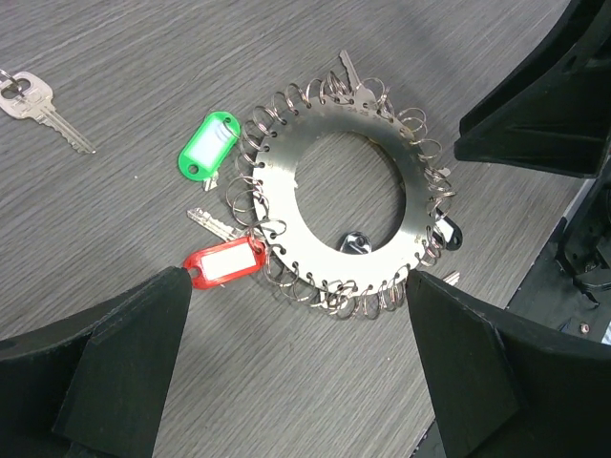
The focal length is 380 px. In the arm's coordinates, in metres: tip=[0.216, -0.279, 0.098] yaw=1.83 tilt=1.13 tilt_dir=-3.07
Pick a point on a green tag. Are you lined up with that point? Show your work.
Green tag: at (210, 143)
Where the gripper would land if lowered vertically: (246, 288)
Offset right in the image ~ -0.027 m
Offset up in the image ~ 0.084 m
Image right, in the arm's axes = (cos(yaw), sin(yaw)) = (cos(1.83), sin(1.83)) = (-0.256, 0.967)
Image up, in the arm's axes = (-sin(yaw), cos(yaw)) = (-0.967, -0.256)
Move = offset right * image right + offset up * image up = -0.027 * (-0.256, 0.967) + 0.084 * (-0.967, -0.256) = (-0.074, -0.048) m
New position = tip + move = (0.216, -0.279) + (-0.074, -0.048) = (0.142, -0.327) m
Distance to move = sqrt((-0.074)**2 + (-0.048)**2) = 0.088 m
Lined up (within 0.02 m)? 0.088 >= 0.02, so no
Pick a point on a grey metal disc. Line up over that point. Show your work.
Grey metal disc: at (286, 191)
Where the gripper would land if lowered vertically: (246, 288)
Offset right in the image ~ 0.022 m
Offset up in the image ~ 0.061 m
Image right, in the arm's axes = (cos(yaw), sin(yaw)) = (cos(1.83), sin(1.83)) = (-0.256, 0.967)
Image up, in the arm's axes = (-sin(yaw), cos(yaw)) = (-0.967, -0.256)
Move = offset right * image right + offset up * image up = 0.022 * (-0.256, 0.967) + 0.061 * (-0.967, -0.256) = (-0.065, 0.006) m
New position = tip + move = (0.216, -0.279) + (-0.065, 0.006) = (0.151, -0.273) m
Distance to move = sqrt((-0.065)**2 + 0.006**2) = 0.065 m
Lined up before moving (within 0.02 m)? 0.065 >= 0.02, so no
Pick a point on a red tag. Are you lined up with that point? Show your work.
Red tag: at (225, 263)
Where the gripper would land if lowered vertically: (246, 288)
Offset right in the image ~ -0.014 m
Offset up in the image ~ 0.014 m
Image right, in the arm's axes = (cos(yaw), sin(yaw)) = (cos(1.83), sin(1.83)) = (-0.256, 0.967)
Image up, in the arm's axes = (-sin(yaw), cos(yaw)) = (-0.967, -0.256)
Move = offset right * image right + offset up * image up = -0.014 * (-0.256, 0.967) + 0.014 * (-0.967, -0.256) = (-0.010, -0.017) m
New position = tip + move = (0.216, -0.279) + (-0.010, -0.017) = (0.206, -0.296) m
Distance to move = sqrt((-0.010)**2 + (-0.017)**2) = 0.01972 m
Lined up (within 0.02 m)? 0.01972 < 0.02, so yes
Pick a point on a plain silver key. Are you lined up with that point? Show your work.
Plain silver key: at (43, 105)
Where the gripper would land if lowered vertically: (246, 288)
Offset right in the image ~ -0.113 m
Offset up in the image ~ 0.091 m
Image right, in the arm's axes = (cos(yaw), sin(yaw)) = (cos(1.83), sin(1.83)) = (-0.256, 0.967)
Image up, in the arm's axes = (-sin(yaw), cos(yaw)) = (-0.967, -0.256)
Move = offset right * image right + offset up * image up = -0.113 * (-0.256, 0.967) + 0.091 * (-0.967, -0.256) = (-0.059, -0.133) m
New position = tip + move = (0.216, -0.279) + (-0.059, -0.133) = (0.157, -0.412) m
Distance to move = sqrt((-0.059)**2 + (-0.133)**2) = 0.145 m
Lined up (within 0.02 m)? 0.145 >= 0.02, so no
